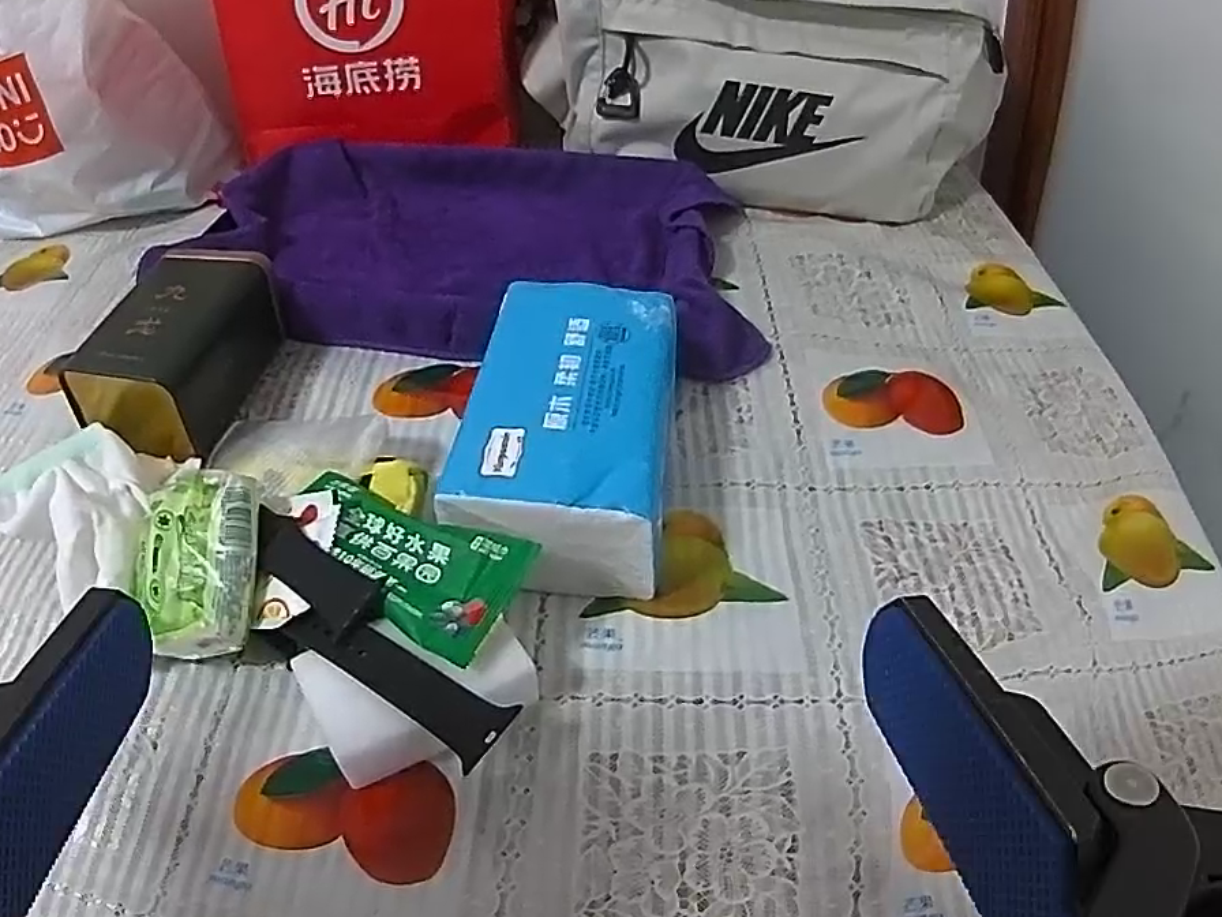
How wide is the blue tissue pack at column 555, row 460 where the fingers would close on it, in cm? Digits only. 8.8
